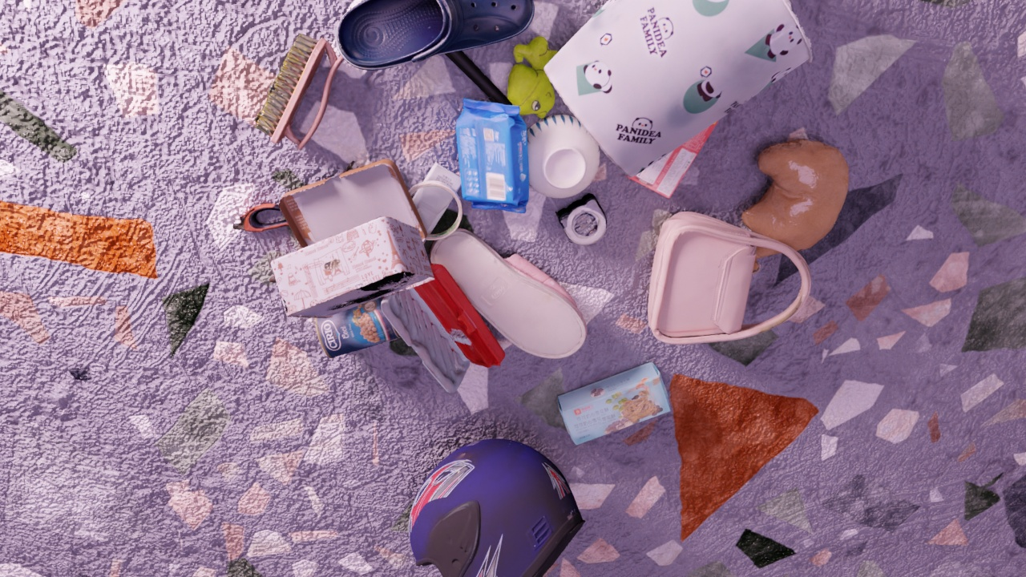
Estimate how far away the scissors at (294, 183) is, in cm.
105.5
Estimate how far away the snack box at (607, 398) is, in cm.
122.2
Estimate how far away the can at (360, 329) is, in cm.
109.9
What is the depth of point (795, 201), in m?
1.05
